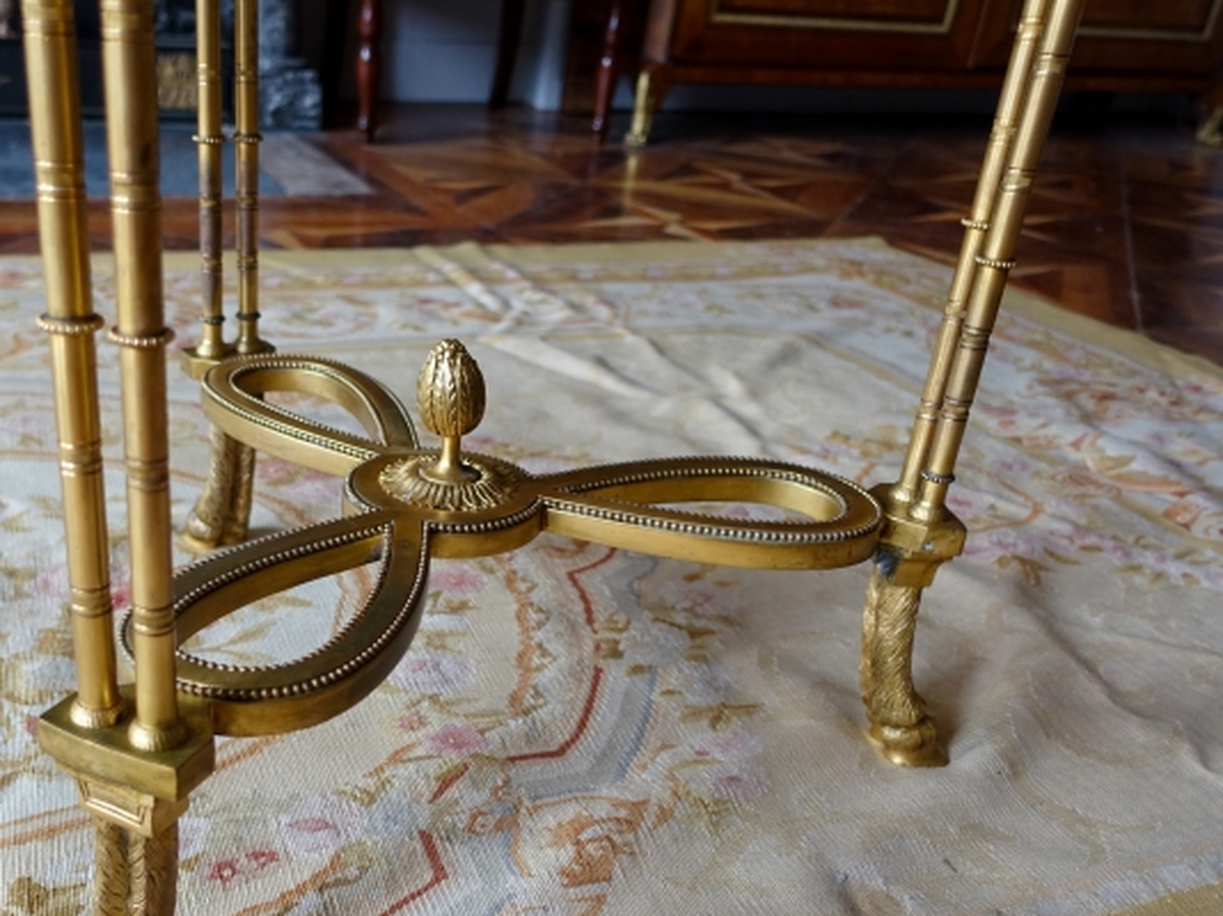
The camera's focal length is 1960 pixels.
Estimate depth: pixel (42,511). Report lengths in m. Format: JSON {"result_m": 1.280}
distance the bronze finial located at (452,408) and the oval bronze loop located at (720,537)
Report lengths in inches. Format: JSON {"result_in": 5.9}
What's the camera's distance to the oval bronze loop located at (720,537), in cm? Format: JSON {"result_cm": 99.8}
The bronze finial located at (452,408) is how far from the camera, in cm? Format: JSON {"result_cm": 98.7}
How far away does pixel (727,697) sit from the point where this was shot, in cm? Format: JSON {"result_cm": 114.6}
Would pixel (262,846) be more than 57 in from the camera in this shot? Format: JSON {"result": false}
